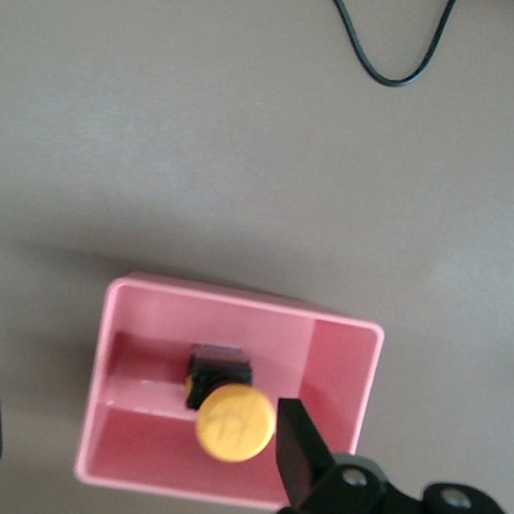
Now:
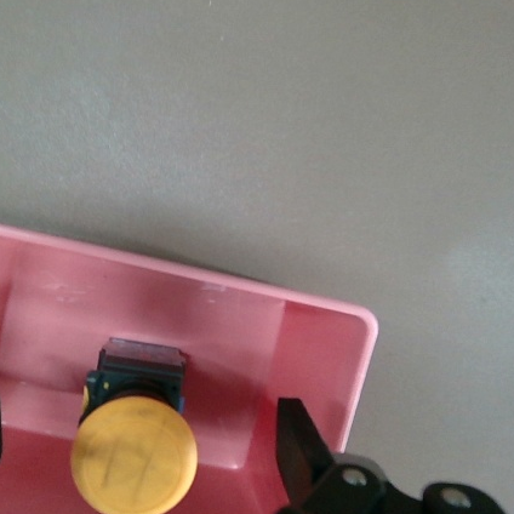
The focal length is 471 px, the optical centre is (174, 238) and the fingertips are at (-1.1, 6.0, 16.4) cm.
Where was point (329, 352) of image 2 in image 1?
[350, 352]
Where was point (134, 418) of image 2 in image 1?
[236, 397]
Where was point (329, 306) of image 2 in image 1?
[347, 321]
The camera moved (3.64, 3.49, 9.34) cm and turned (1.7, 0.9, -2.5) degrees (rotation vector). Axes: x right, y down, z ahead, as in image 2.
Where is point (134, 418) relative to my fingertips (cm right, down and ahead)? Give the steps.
Same point in image 1: (236, 397)
Lens distortion: small
With the camera's turn undone = (236, 397) rotated by (-1.7, -0.9, 2.5) degrees = (222, 415)
Parallax in x = 222 - 134 = 88 px
Pixels from centre = 222 - 174 = 48 px
Depth = (focal length * move right - pixels from centre * move ahead) / parallax = (471 * 3.64 - 48 * 9.34) / 88 = (1714.44 - 448.32) / 88 = 1266.12 / 88 = 14.4 cm
Right of the camera = (x - centre x) * depth / focal length = (134 - 174) * 14.4 / 471 = -1.2 cm
Down from the camera = (y - centre y) * depth / focal length = (418 - 238) * 14.4 / 471 = 5.5 cm
From the fingertips = (right, down, depth) - fingertips = (-1.2, 5.5, 14.4) - (-1.1, 6.0, 16.4) = (-0.1, -0.5, -2.0) cm
Would the fingertips close on that exact spot? yes
